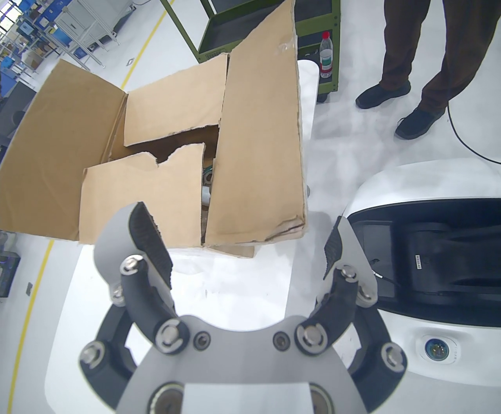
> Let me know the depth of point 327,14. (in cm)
66.2
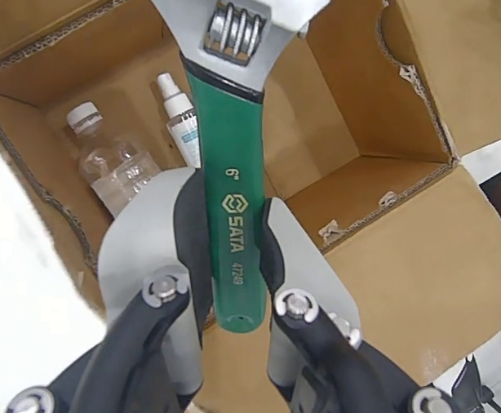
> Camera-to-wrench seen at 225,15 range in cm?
10.0
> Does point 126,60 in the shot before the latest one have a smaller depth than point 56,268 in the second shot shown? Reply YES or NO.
NO.
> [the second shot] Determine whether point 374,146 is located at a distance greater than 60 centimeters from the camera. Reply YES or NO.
NO.
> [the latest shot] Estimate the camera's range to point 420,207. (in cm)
32.3
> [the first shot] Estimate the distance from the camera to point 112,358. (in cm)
6.2
